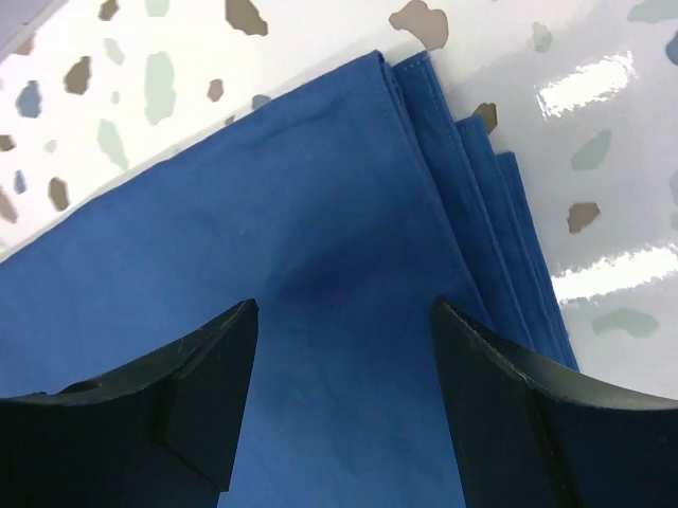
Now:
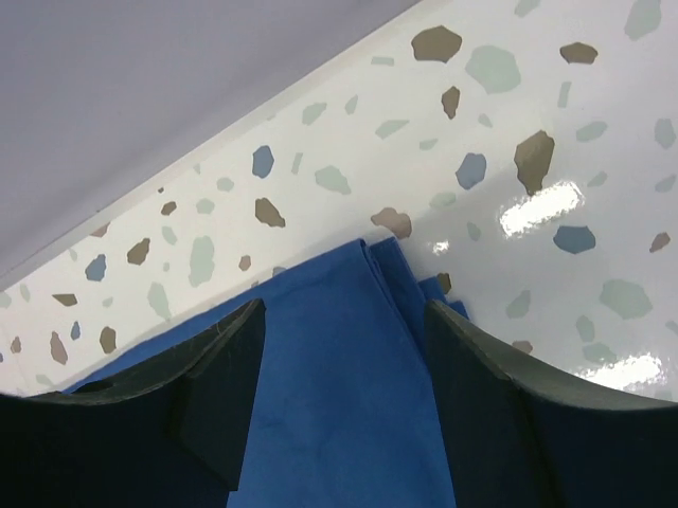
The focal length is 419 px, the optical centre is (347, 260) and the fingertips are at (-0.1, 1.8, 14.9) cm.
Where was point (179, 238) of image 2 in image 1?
[127, 55]
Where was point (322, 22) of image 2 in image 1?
out of view
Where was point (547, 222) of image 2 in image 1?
[659, 20]
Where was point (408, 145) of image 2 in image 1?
out of view
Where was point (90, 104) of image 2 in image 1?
out of view
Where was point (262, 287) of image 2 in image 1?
[239, 125]
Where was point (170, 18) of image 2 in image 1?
out of view
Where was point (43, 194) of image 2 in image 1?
out of view
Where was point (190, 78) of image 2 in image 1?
out of view
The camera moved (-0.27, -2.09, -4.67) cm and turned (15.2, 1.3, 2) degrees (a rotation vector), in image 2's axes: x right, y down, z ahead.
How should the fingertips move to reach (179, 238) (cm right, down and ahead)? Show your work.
Match in image 1: (127, 55)
Lens distortion: small
Without the rotation = (127, 55) rotated by (-15.2, -1.3, -2) degrees = (129, 185)
Disparity in y = 185 - 238 = -53 px
Pixels from centre = 185 - 260 = -75 px
Depth = (focal length * move down - pixels from centre * move ahead) / disparity = (419 * (-2.09) - (-75) * (-4.67)) / (-53) = (-875.71 - 350.25) / (-53) = -1225.96 / (-53) = 23.1 cm
Right of the camera = (x - centre x) * depth / focal length = (179 - 347) * 23.1 / 419 = -9.3 cm
Down from the camera = (y - centre y) * depth / focal length = (238 - 260) * 23.1 / 419 = -1.2 cm
From the fingertips = (right, down, depth) - fingertips = (-9.3, -1.2, 23.1) - (-0.1, 1.8, 14.9) = (-9.2, -3.0, 8.2) cm
Between the fingers? no
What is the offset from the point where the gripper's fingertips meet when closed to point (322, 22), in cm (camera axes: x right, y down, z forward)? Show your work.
Match in image 1: out of view, so can't triangulate
Depth by eye ~ 18.7 cm
Right of the camera ~ -1.1 cm
Down from the camera ~ -10.8 cm
From the fingertips = (right, down, depth) - fingertips = (-1.1, -10.8, 18.7) - (-0.1, 1.8, 14.9) = (-1.0, -12.6, 3.8) cm
Between the fingers? no
